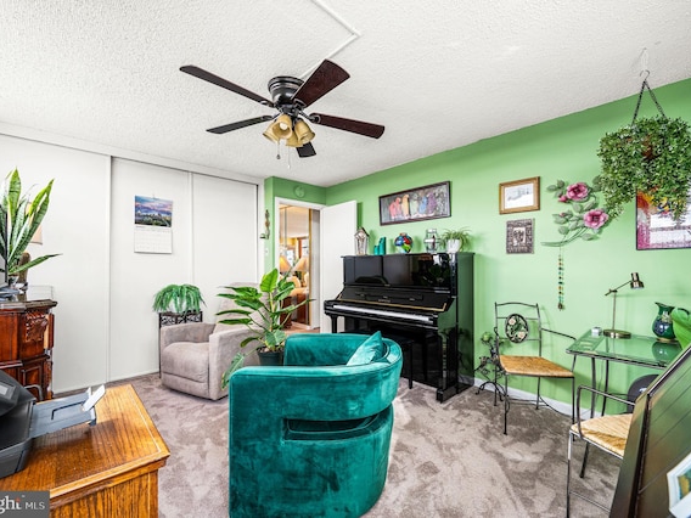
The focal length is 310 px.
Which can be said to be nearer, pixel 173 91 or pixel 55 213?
pixel 173 91

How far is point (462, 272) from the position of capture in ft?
9.72

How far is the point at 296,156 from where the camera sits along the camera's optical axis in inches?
142

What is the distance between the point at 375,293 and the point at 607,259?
210 cm

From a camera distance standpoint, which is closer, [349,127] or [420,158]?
[349,127]

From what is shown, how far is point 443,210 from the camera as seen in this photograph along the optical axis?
3421 millimetres

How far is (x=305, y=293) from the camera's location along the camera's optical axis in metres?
6.13

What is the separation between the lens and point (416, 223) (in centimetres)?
370

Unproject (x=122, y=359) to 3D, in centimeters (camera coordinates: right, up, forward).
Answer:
(-243, -110, 345)

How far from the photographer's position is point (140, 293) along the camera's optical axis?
359cm

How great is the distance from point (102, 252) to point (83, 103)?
150 centimetres

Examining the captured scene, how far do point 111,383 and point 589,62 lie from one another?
493cm

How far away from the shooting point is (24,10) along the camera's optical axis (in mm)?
1590

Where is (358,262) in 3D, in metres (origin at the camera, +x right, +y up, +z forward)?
(0.17, -0.04, 3.81)

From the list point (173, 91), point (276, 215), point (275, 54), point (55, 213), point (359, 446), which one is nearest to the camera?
point (359, 446)

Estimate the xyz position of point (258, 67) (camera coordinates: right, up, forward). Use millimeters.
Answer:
(-552, 1229, 1995)

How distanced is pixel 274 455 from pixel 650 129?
2.54m

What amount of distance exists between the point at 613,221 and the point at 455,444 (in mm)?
2062

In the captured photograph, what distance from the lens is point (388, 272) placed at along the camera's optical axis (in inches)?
136

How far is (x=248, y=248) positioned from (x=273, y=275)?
7.25 feet

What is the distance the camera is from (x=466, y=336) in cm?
305

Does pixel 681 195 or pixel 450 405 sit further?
pixel 450 405

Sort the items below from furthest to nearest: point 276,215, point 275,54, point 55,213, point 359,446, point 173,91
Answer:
1. point 276,215
2. point 55,213
3. point 173,91
4. point 275,54
5. point 359,446
